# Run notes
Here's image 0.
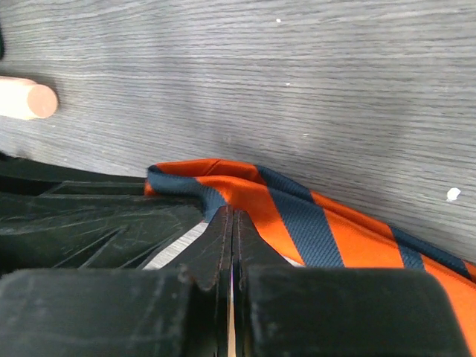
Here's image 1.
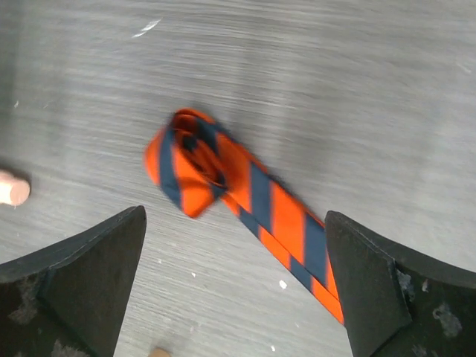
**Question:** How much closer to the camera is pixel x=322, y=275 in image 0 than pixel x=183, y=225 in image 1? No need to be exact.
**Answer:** 253 mm.

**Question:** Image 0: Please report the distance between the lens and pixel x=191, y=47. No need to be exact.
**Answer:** 163 mm.

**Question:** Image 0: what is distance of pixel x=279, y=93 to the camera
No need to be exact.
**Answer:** 145 mm.

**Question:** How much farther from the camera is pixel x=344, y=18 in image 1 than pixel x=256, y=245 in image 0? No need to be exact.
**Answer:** 126 mm.

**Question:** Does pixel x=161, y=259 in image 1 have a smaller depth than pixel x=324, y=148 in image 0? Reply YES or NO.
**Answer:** NO.

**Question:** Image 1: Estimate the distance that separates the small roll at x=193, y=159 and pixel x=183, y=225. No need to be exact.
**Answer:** 79 mm.

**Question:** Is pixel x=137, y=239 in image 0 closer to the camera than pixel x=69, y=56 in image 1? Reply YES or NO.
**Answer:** YES.

